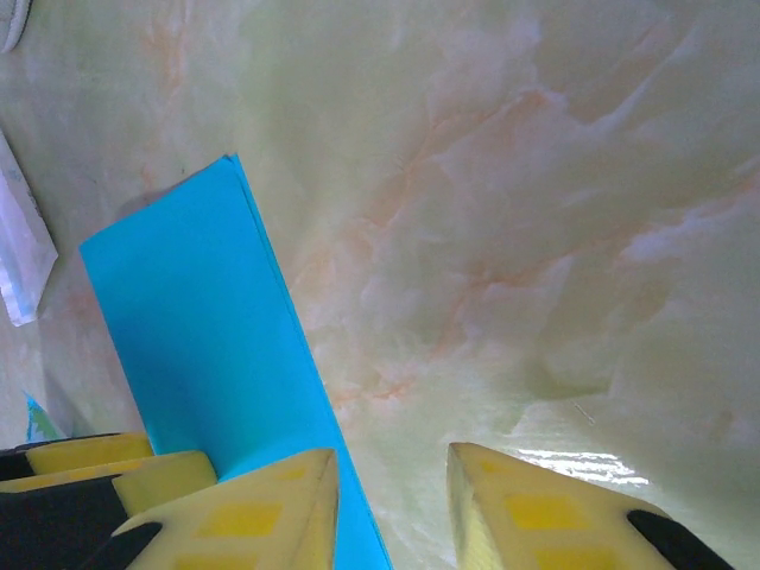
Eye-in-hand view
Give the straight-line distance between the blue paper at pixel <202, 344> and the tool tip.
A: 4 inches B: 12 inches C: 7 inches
A: 4 inches
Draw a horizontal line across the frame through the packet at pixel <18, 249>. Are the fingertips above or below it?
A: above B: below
B: below
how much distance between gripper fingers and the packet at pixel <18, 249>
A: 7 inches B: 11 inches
B: 11 inches
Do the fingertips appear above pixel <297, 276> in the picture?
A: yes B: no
B: no
